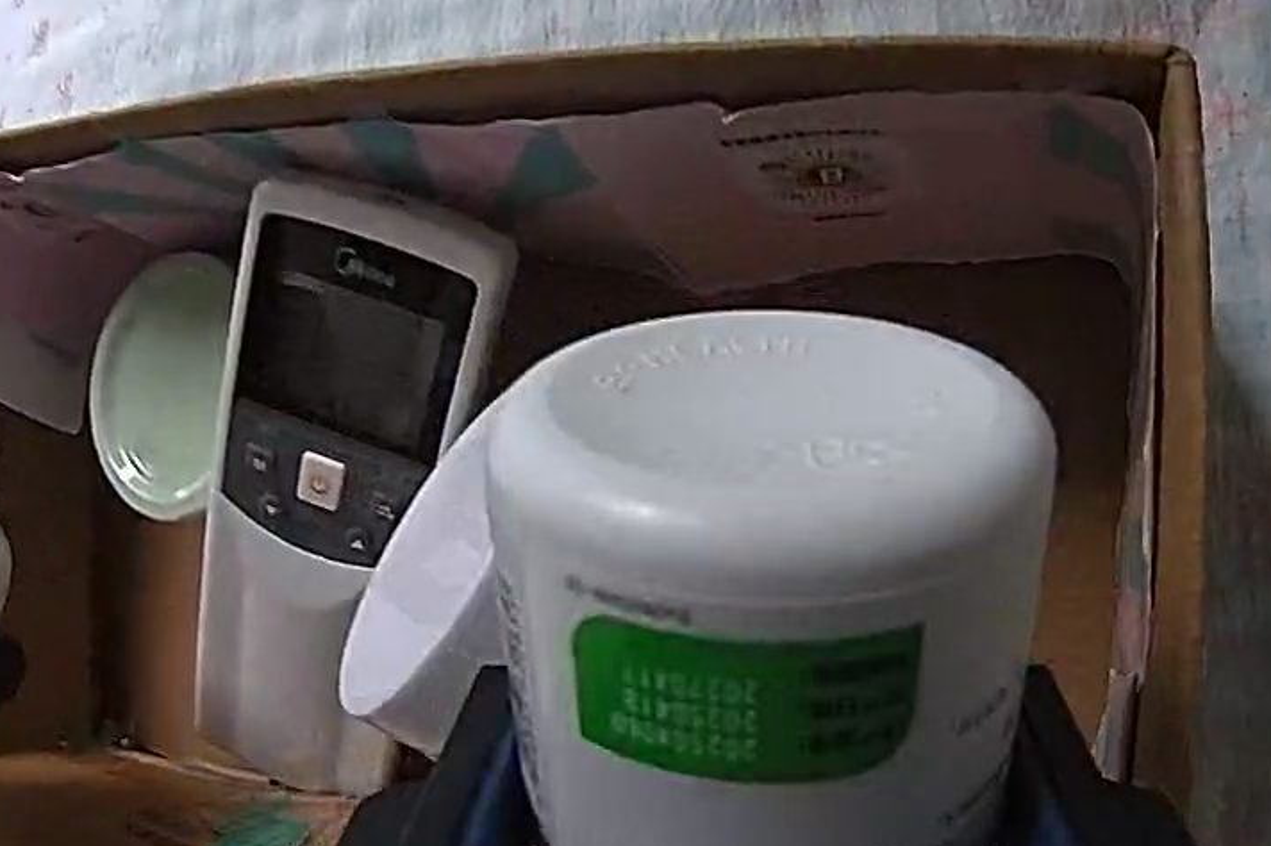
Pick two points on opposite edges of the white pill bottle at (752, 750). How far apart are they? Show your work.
Real size ≈ 4.2 cm
Edges: (522, 722), (1002, 782)
Size in pixels = sqrt((1002 - 522)^2 + (782 - 722)^2) = 484 px
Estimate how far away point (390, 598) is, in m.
0.177
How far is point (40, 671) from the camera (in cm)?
27.8
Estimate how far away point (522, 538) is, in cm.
8.2
